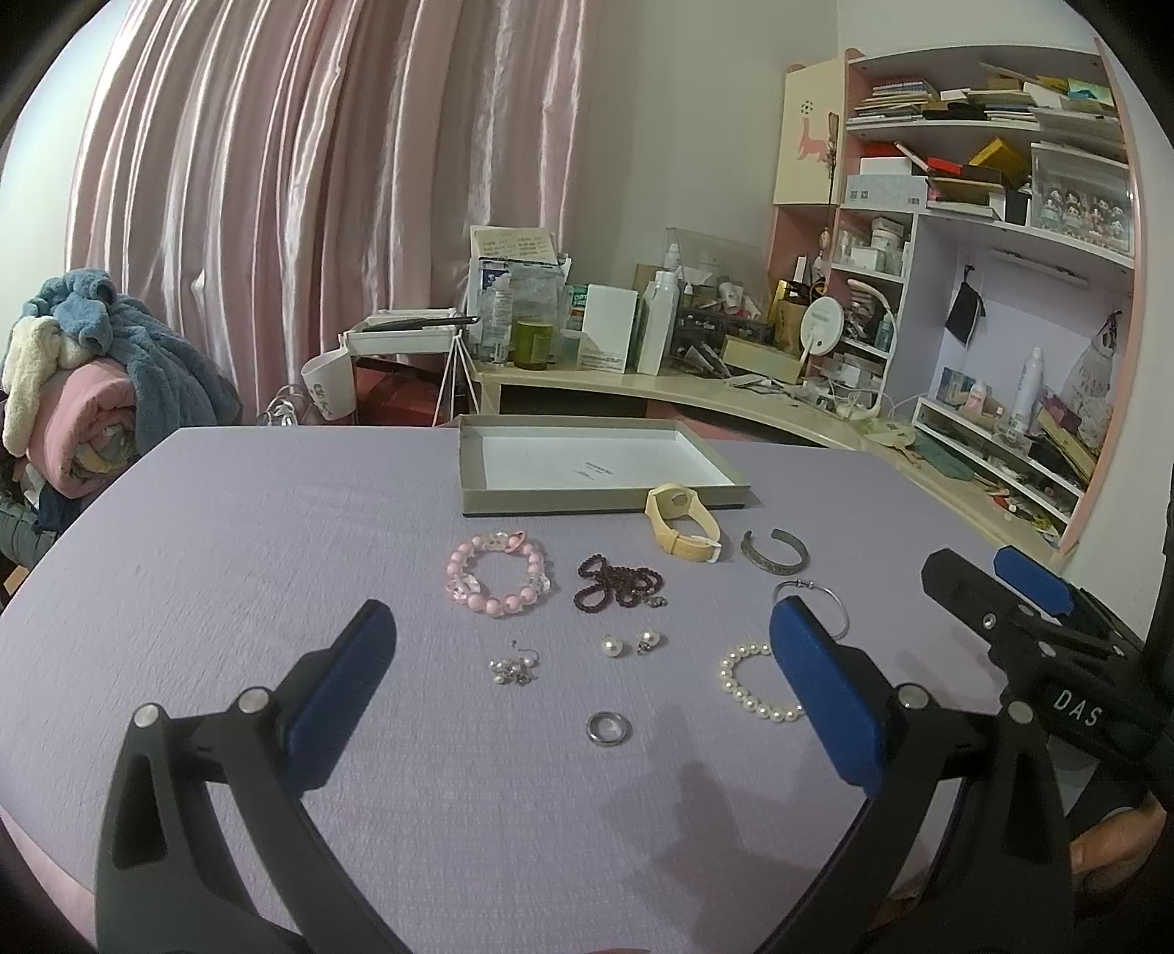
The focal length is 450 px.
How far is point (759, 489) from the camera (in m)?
0.519
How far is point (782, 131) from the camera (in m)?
1.057
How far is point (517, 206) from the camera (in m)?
1.050
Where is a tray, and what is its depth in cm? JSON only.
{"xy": [519, 461], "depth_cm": 50.2}
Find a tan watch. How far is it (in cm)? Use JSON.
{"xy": [670, 501], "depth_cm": 41.5}
